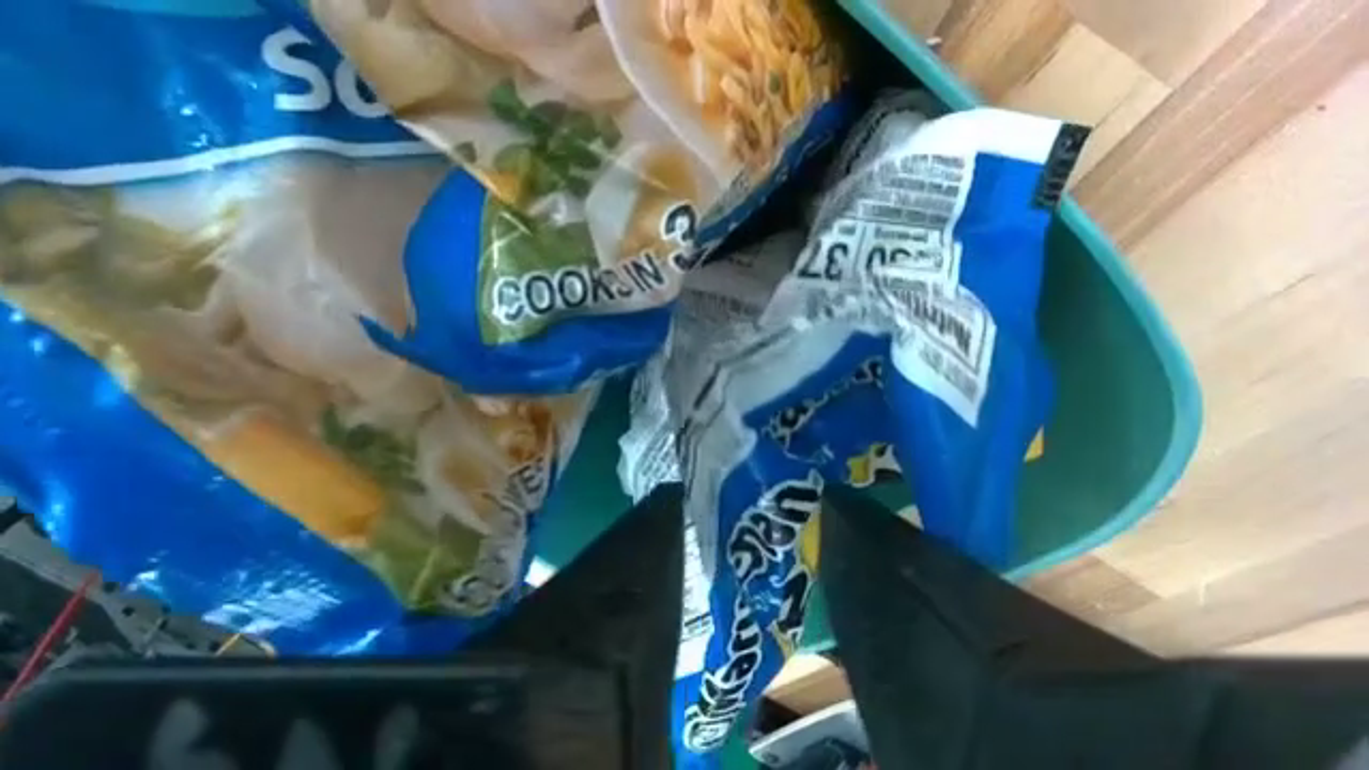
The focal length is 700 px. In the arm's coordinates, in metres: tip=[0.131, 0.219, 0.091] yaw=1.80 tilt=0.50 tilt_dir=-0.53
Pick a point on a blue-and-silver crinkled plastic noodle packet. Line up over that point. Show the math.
Blue-and-silver crinkled plastic noodle packet: at (858, 407)
Spot straight below the gripper: (762, 492)
Gap right in the picture ~ 0.012 m
Gap up in the picture ~ 0.012 m
Picture right, in the arm's axes = (cos(yaw), sin(yaw)) = (cos(1.80), sin(1.80)) = (-0.227, 0.974)
Picture up, in the arm's axes = (-sin(yaw), cos(yaw)) = (-0.974, -0.227)
Move = gap right * picture right + gap up * picture up = 0.012 * (-0.227, 0.974) + 0.012 * (-0.974, -0.227) = (-0.014, 0.009) m
Target = tip + move = (0.131, 0.219) + (-0.014, 0.009) = (0.117, 0.228) m
Length of the move = sqrt((-0.014)**2 + 0.009**2) = 0.017 m
Already lined up (within 0.02 m)? 0.017 < 0.02, so yes
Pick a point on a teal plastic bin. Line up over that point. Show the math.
Teal plastic bin: at (1113, 407)
Spot straight below the gripper: (762, 492)
Gap right in the picture ~ 0.051 m
Gap up in the picture ~ 0.010 m
Picture right, in the arm's axes = (cos(yaw), sin(yaw)) = (cos(1.80), sin(1.80)) = (-0.227, 0.974)
Picture up, in the arm's axes = (-sin(yaw), cos(yaw)) = (-0.974, -0.227)
Move = gap right * picture right + gap up * picture up = 0.051 * (-0.227, 0.974) + 0.010 * (-0.974, -0.227) = (-0.021, 0.047) m
Target = tip + move = (0.131, 0.219) + (-0.021, 0.047) = (0.110, 0.266) m
Length of the move = sqrt((-0.021)**2 + 0.047**2) = 0.051 m
Already lined up (within 0.02 m)? 0.051 >= 0.02, so no
